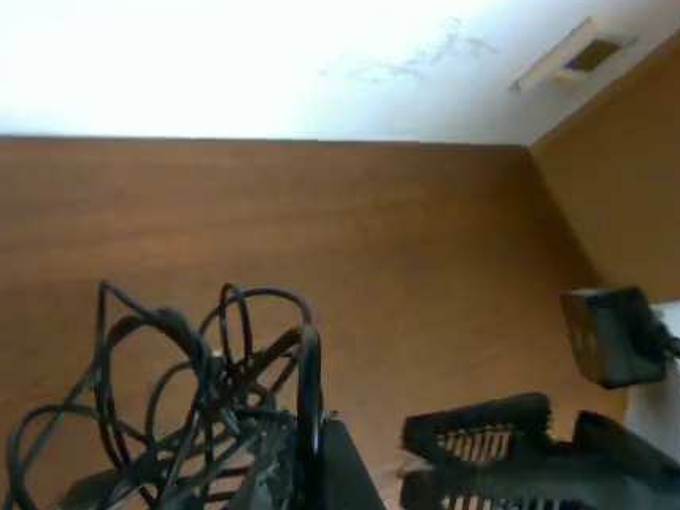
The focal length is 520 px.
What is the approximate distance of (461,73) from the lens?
66.4 cm

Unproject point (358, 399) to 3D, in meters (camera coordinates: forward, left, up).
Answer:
(0.529, -0.018, -0.149)

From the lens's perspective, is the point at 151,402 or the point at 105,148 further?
the point at 105,148

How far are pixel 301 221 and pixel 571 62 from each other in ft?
1.423

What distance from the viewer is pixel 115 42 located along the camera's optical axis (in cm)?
41.8

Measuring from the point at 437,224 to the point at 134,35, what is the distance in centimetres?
45.9

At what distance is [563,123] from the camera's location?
921 mm

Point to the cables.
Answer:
[178,407]

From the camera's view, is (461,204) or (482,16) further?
(461,204)

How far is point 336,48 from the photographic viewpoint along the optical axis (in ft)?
1.736

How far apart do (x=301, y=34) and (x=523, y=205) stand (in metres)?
0.535

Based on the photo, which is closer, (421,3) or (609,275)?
(421,3)

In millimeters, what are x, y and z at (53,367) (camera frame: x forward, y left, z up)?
(391, 225, -88)

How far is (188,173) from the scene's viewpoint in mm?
546

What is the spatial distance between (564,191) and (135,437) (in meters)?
0.821

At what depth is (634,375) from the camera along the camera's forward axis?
0.695ft

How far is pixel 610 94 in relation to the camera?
85.3 centimetres

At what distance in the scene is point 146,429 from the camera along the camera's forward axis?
406 mm
